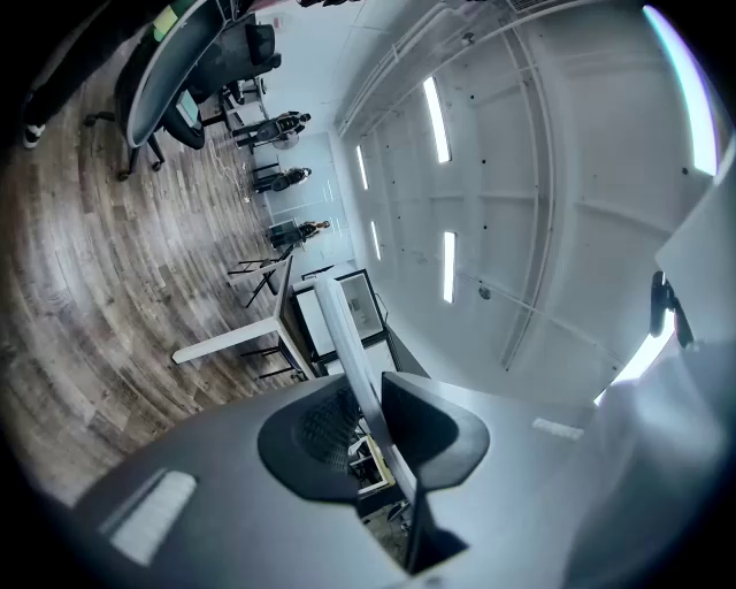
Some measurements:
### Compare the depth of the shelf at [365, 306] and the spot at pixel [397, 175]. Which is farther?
The spot at pixel [397, 175]

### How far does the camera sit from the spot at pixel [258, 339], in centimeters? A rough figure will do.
171cm

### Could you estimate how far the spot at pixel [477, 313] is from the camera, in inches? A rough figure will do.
119in

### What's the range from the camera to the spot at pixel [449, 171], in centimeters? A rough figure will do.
266cm

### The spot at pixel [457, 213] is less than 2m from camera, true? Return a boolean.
False

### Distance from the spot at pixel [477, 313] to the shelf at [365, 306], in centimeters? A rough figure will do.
281cm

